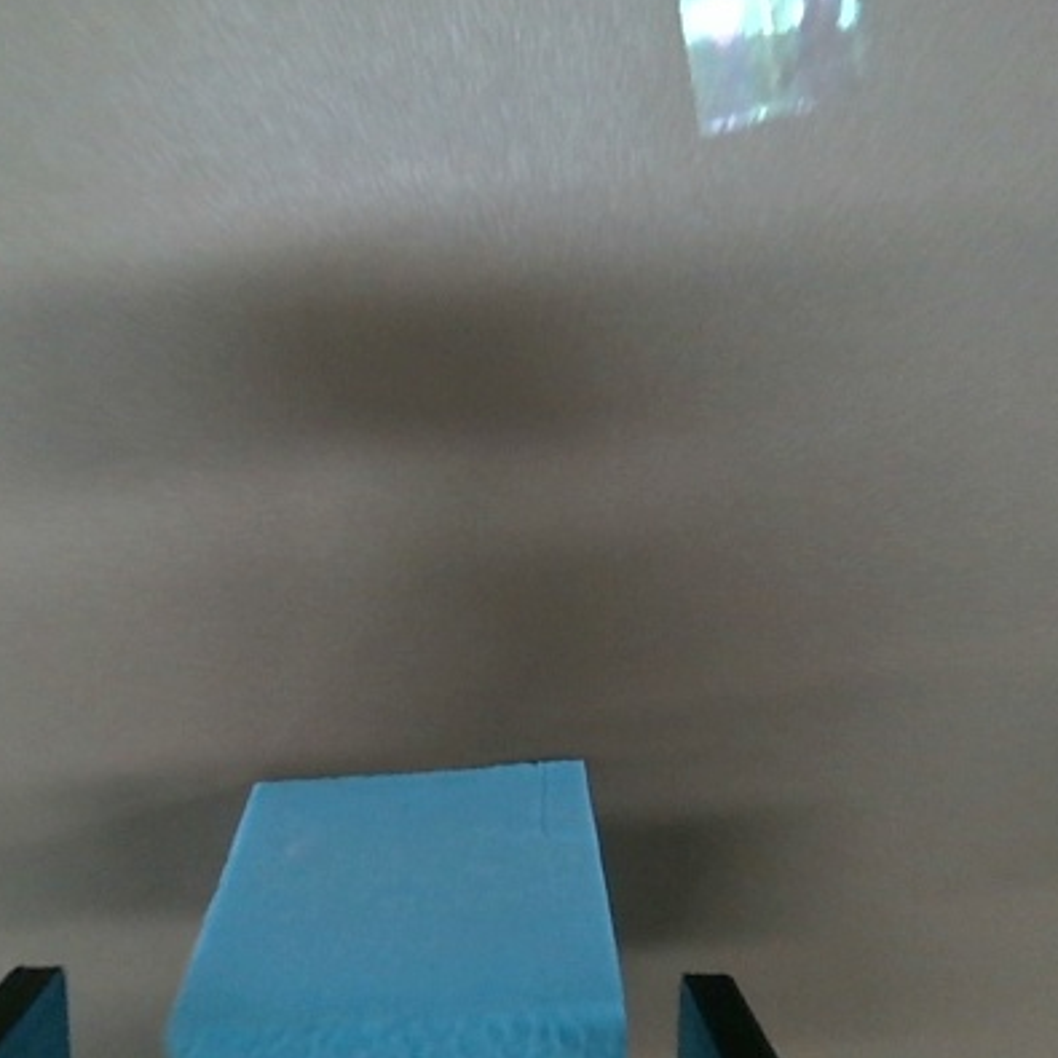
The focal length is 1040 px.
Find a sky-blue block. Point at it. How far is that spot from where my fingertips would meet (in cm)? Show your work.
Where the fingertips would meet: pixel (377, 993), depth ~ 16.4 cm
Sky-blue block: pixel (395, 1043), depth ~ 12.9 cm
Forward = object depth - fingertip depth = 12.9 - 16.4 = -3.5 cm
Right of the fingertips ~ 0.4 cm
Down from the fingertips ~ -0.7 cm
Straight-line distance = sqrt(forward**2 + right**2 + down**2) = sqrt((-3.5)**2 + 0.4**2 + (-0.7)**2) = 3.6 cm
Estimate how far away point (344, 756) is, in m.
0.189
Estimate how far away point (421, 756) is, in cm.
18.9
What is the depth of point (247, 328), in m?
0.161
